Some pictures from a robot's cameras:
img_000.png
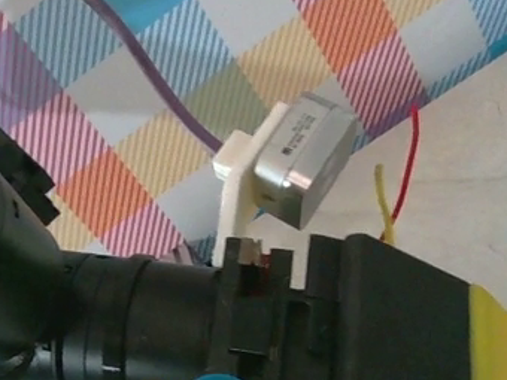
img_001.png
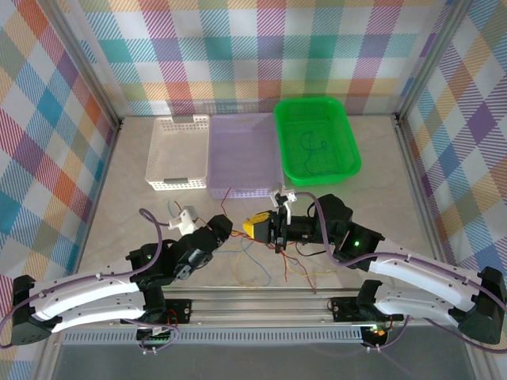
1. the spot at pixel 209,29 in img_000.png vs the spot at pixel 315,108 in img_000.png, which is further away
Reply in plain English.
That would be the spot at pixel 209,29 in img_000.png.
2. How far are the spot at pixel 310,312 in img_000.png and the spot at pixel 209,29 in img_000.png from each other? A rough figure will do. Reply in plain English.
They're about 523 mm apart.
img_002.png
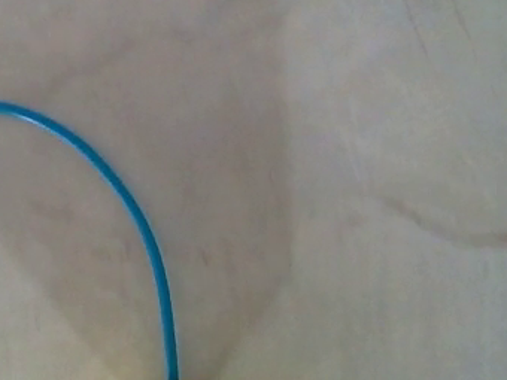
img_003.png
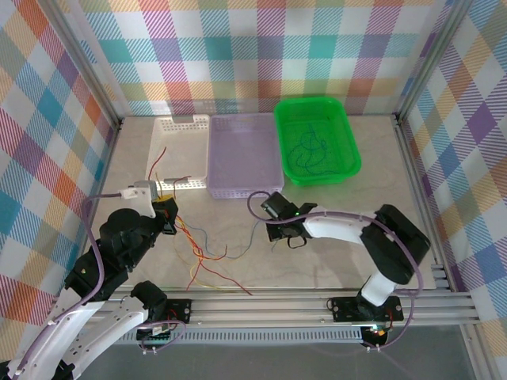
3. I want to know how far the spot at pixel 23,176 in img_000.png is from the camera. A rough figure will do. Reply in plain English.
I'd say 236 mm.
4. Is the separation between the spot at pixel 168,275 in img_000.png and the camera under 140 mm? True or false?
False
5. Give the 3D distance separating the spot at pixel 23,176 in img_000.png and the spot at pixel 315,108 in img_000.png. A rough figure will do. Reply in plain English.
About 123 mm.
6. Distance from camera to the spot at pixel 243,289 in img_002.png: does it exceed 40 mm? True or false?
True
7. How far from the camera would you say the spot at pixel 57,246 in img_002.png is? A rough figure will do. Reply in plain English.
Around 93 mm.
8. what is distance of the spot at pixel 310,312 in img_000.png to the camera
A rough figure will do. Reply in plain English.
174 mm, roughly.
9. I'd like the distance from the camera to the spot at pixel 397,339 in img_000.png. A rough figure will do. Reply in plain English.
That's 167 mm.
